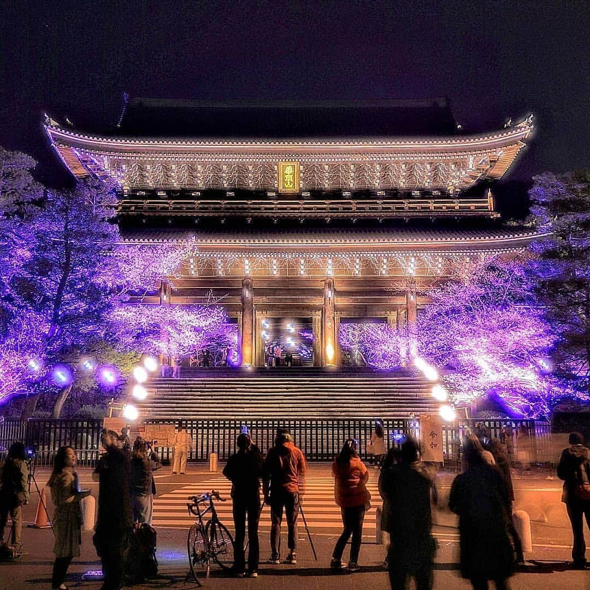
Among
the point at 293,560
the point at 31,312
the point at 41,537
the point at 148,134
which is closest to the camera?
the point at 293,560

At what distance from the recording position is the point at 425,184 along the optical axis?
29.4m

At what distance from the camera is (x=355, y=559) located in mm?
7699

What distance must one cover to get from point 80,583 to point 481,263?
21222 millimetres

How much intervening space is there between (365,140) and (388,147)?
1.09m

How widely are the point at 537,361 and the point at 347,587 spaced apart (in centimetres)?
1456

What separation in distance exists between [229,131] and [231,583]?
26.5 m

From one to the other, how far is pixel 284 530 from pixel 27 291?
13143mm

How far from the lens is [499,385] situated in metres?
21.3

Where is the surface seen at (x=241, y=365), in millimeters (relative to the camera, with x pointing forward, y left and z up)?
(26766, 2389, -3117)

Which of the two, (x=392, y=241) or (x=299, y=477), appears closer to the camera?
(x=299, y=477)

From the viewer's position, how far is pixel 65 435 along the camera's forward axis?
60.2 feet

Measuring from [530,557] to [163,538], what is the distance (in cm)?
558

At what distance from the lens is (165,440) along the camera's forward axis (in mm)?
16750

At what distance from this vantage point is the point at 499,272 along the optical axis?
23781 mm

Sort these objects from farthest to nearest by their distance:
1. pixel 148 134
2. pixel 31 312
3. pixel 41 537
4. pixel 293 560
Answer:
pixel 148 134, pixel 31 312, pixel 41 537, pixel 293 560

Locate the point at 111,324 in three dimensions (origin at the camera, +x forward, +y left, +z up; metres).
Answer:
(20.58, 6.26, -1.00)

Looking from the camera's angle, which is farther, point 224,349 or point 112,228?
point 224,349

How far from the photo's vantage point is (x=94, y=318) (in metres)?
19.7

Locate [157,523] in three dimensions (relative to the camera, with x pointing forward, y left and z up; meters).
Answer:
(10.89, 2.49, -4.13)

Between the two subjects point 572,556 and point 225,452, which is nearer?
point 572,556

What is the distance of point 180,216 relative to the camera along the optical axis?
2741 centimetres

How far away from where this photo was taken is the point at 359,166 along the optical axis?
28391 millimetres
